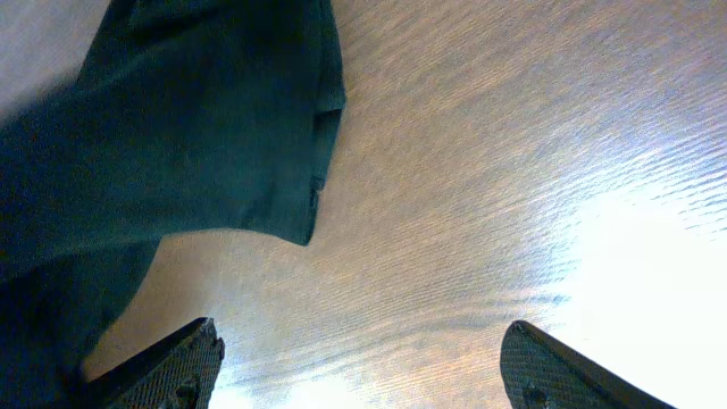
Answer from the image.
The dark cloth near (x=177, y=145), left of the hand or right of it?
left

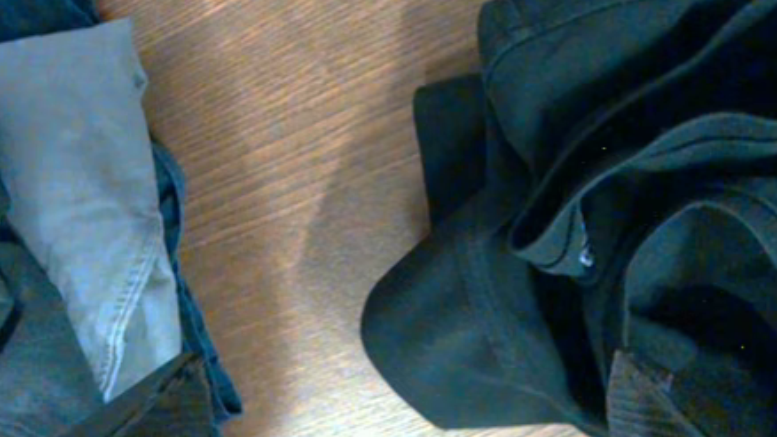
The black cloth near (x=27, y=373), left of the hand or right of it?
left

